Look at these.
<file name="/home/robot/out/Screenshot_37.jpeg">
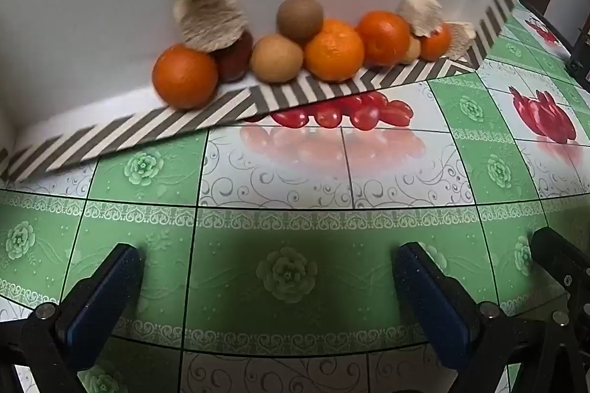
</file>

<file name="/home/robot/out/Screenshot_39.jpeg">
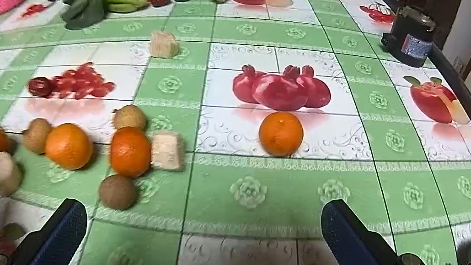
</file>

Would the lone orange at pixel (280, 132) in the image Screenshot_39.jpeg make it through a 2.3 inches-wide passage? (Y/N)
Y
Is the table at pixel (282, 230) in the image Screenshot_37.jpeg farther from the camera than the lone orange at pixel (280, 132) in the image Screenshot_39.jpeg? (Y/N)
N
